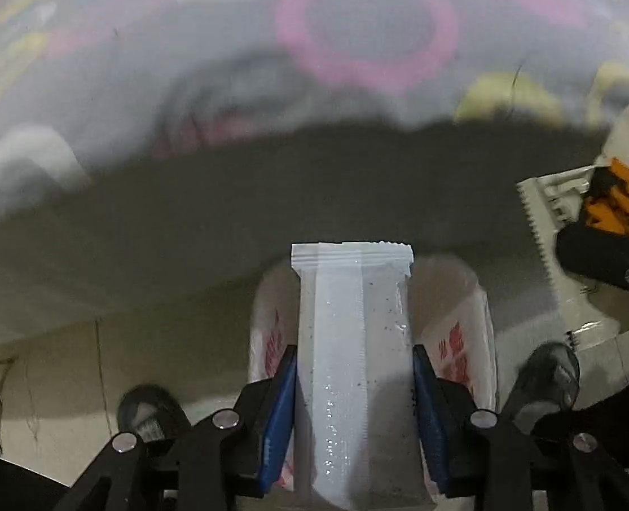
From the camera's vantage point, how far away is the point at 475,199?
0.252 meters

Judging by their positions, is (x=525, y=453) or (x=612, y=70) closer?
(x=525, y=453)

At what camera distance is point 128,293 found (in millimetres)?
277

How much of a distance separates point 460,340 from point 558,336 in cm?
34.4

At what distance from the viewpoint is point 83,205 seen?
154mm

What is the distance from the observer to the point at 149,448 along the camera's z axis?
2.71 inches

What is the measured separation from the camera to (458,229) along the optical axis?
31.9cm

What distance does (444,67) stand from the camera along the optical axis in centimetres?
14.3

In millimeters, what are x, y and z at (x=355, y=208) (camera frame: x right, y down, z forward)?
(28, -33, 243)

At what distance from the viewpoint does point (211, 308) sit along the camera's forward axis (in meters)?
0.548

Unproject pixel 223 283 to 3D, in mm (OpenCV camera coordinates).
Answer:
(-92, 27, 337)

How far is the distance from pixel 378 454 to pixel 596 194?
0.116m

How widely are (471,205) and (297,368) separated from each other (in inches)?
8.79

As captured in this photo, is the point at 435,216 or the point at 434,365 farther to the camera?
the point at 434,365

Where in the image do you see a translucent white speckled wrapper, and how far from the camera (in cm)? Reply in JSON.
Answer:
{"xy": [356, 368], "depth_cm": 10.3}

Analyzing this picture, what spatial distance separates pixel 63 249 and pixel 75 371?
1.580ft

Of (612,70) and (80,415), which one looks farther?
(80,415)

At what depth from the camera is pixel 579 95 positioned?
0.155 m
